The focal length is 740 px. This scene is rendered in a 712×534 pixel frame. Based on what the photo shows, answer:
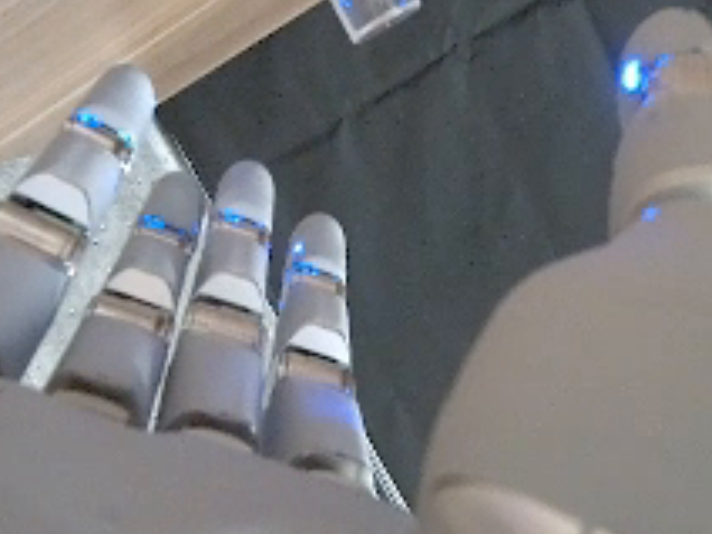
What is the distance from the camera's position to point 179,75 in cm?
53.1

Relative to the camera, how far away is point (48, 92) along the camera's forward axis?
1.301 ft

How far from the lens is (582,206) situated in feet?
2.191

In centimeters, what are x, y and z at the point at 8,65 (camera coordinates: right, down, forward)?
(-15.1, -8.1, 32.1)

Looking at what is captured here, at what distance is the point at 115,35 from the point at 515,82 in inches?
14.90

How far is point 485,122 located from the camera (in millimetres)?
654

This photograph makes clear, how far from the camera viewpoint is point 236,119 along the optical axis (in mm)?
697

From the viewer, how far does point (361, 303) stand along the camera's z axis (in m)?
0.749

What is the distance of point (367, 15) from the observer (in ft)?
0.554

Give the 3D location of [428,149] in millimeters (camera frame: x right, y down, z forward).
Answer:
(66, -99, 673)

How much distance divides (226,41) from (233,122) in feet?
0.639

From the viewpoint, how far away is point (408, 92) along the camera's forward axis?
0.657 metres

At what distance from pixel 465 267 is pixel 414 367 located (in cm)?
11.9

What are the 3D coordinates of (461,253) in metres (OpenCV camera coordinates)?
(0.101, -0.012, 0.709)

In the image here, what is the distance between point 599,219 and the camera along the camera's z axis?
669 mm
